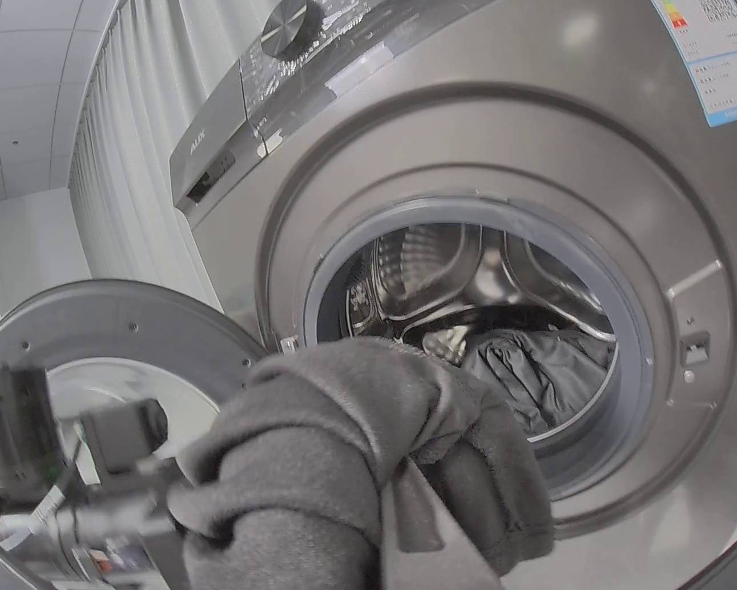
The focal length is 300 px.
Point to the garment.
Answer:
(323, 481)

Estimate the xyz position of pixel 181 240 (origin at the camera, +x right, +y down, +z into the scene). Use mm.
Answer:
(-928, -267, 1306)

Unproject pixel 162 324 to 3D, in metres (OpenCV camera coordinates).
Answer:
(-0.218, 0.034, 0.275)

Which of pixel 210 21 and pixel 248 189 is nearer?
pixel 248 189

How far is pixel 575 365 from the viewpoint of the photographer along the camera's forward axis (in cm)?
36.6

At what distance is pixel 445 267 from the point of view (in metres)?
0.52

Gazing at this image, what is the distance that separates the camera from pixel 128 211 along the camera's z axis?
5.439ft

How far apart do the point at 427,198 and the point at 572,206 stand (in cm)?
9.8

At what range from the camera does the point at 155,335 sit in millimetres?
270

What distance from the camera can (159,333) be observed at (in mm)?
272

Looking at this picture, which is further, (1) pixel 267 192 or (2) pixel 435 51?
(1) pixel 267 192

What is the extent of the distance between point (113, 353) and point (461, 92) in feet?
1.27

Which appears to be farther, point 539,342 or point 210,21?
point 210,21

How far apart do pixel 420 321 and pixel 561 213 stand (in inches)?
17.59

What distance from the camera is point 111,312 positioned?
0.25 meters

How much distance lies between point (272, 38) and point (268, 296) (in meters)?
0.27

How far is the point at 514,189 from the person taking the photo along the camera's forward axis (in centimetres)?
17.5

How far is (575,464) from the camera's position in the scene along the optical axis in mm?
217
